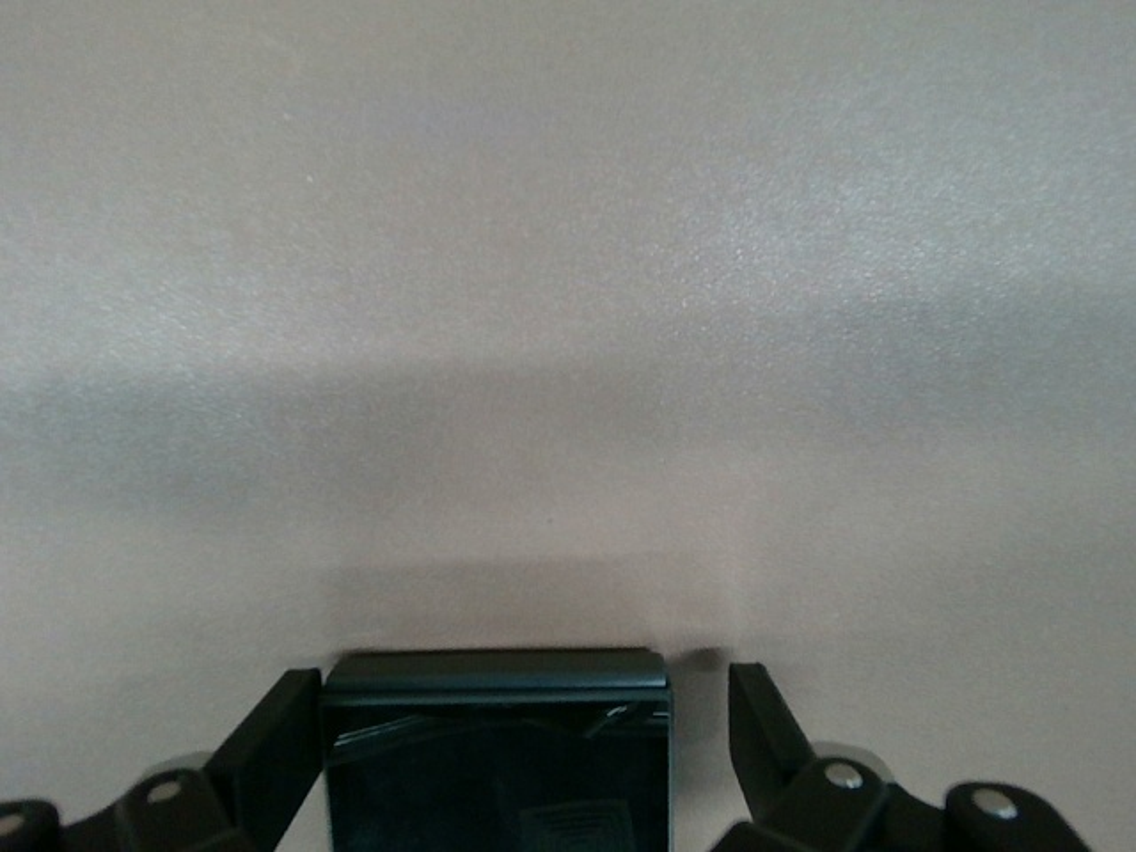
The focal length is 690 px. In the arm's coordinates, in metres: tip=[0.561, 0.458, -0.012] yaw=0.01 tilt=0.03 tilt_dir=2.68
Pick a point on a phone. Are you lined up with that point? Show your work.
Phone: at (496, 753)
Where the gripper would land: (527, 678)
Error right in the image ≈ -0.004 m
Error up in the image ≈ -0.003 m
Image right, in the arm's axes = (cos(yaw), sin(yaw)) = (cos(0.01), sin(0.01)) = (1.000, 0.010)
Image up, in the arm's axes = (-sin(yaw), cos(yaw)) = (-0.010, 1.000)
Move = error right * image right + error up * image up = -0.004 * (1.000, 0.010) + (-0.003) * (-0.010, 1.000) = (-0.004, -0.003) m
New position = tip + move = (0.561, 0.458) + (-0.004, -0.003) = (0.557, 0.455) m
Distance to move = sqrt((-0.004)^2 + (-0.003)^2) = 0.005 m
Lined up (within 0.02 m)? 0.005 < 0.02, so yes
